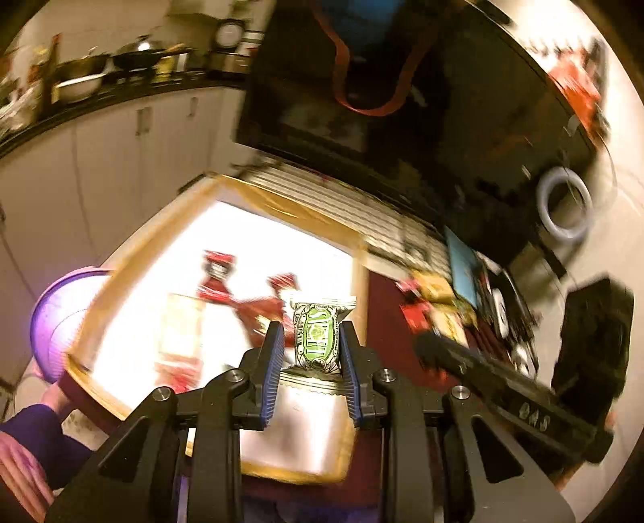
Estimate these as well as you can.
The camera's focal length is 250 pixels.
Q: Where in the image do you see the green-and-white candy packet, and how far from the camera (in cm)? If it isn't there, say "absent".
A: column 318, row 335, 11.3 centimeters
Q: Find a gold-rimmed white tray. Give the pixel, then the depth in cm. If it isn't there, say "absent".
A: column 278, row 214, 35.8 centimeters
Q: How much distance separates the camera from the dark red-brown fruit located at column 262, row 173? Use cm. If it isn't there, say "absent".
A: absent
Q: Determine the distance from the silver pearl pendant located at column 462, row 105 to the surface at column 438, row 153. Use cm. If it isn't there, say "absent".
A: absent
Q: Range to the surface at column 288, row 141? Use cm.
A: 41.7
Q: How do the surface at column 325, row 256 and the surface at column 164, row 283 compare, which is closer to the camera?
A: surface at column 164, row 283
